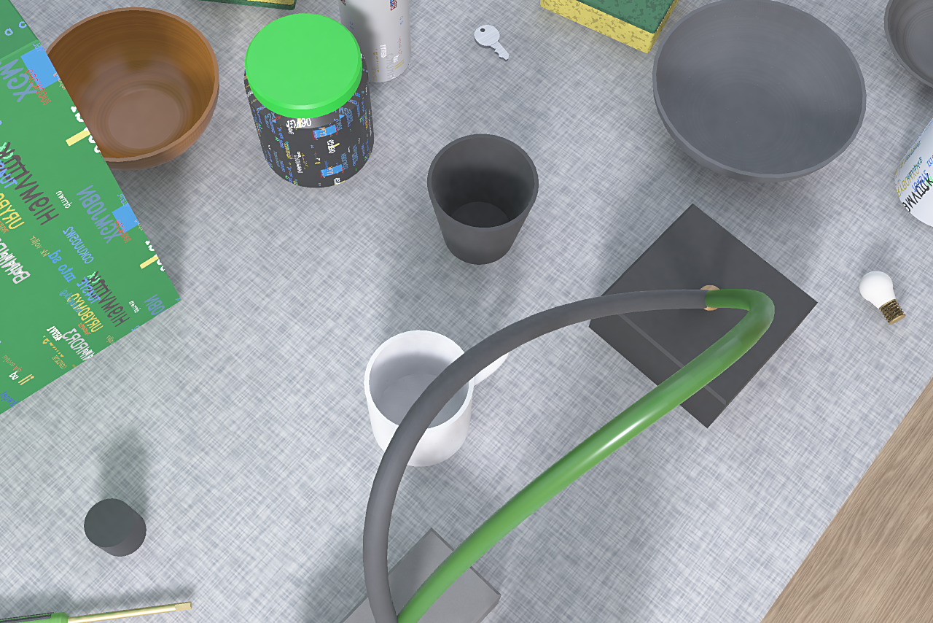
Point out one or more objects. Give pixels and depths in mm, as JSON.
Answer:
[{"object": "bulb", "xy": [881, 295], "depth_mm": 782}, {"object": "cup", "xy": [482, 195], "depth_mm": 814}]

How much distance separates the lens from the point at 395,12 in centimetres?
79.0

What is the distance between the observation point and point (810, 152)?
2.726 feet

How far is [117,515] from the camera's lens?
0.692 m

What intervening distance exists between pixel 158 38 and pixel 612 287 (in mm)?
407

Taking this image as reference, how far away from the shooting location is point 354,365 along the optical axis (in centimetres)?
77.0

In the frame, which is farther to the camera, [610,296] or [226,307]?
[226,307]

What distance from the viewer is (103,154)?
2.689 ft

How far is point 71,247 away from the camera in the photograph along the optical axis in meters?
0.649

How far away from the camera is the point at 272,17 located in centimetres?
88.7

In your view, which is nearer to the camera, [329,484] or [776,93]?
[329,484]

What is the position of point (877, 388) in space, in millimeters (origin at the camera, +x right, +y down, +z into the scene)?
(296, 55, 774)

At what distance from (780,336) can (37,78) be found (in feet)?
1.595

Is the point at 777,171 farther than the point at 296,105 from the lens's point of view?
Yes

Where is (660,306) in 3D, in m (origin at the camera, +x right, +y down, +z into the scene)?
(0.125, -0.003, 0.692)

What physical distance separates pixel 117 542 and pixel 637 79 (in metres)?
0.528

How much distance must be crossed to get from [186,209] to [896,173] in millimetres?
549

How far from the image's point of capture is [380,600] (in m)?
0.584
